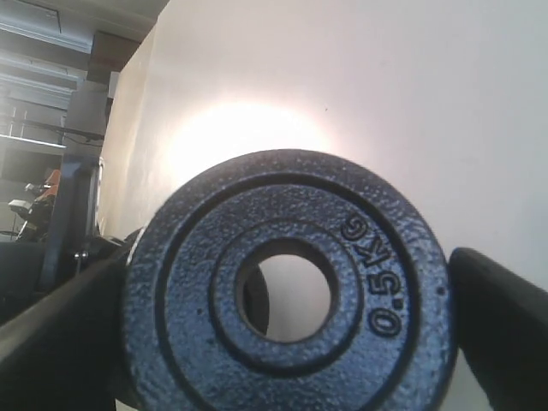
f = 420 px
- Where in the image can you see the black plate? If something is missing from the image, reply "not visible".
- x=290, y=200
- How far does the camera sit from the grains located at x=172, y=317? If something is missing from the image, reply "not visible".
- not visible
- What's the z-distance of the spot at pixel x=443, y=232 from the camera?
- 139 millimeters
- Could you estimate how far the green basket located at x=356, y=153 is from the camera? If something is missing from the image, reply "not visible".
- not visible
